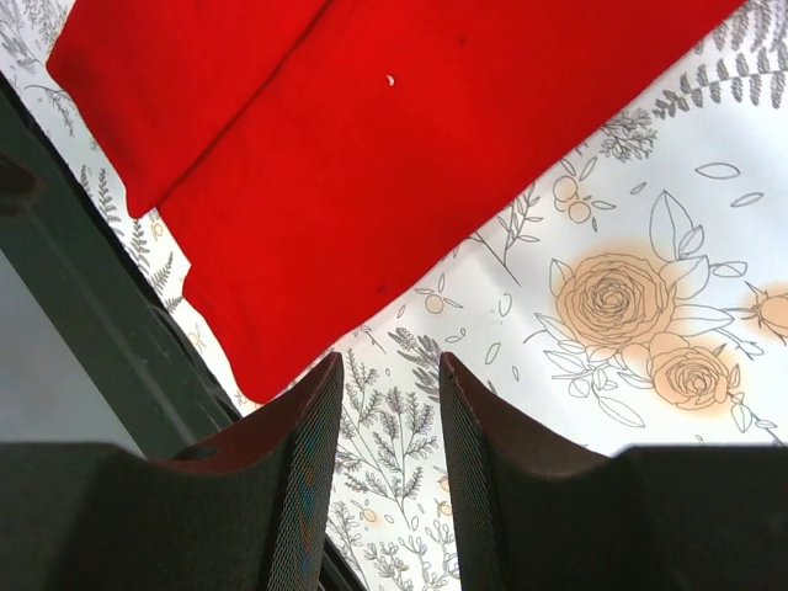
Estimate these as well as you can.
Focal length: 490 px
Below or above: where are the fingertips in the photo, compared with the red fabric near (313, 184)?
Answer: Below
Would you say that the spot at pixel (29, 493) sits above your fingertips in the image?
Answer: No
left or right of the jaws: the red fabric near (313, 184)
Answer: Left
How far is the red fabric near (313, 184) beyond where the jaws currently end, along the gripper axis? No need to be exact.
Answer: Around 11 cm
